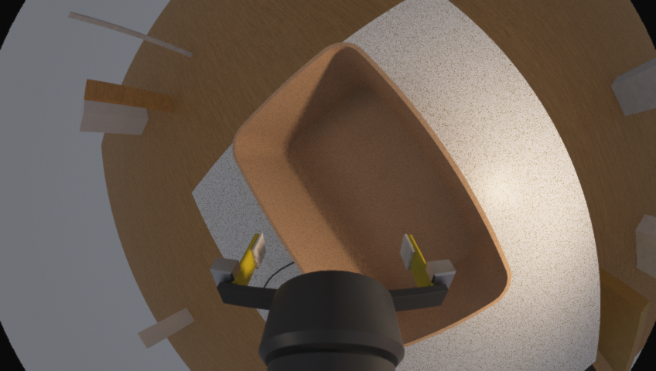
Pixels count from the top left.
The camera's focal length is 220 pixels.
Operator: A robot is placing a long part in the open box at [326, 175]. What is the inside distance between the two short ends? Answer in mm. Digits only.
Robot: 390
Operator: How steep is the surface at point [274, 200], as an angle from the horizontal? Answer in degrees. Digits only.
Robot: 90
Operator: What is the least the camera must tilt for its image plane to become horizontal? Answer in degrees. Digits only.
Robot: 20
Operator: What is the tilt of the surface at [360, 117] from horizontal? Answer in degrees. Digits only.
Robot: 0
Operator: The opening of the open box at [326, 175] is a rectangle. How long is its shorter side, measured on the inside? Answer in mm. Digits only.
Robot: 227
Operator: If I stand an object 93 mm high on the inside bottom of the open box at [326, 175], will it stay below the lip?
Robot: yes
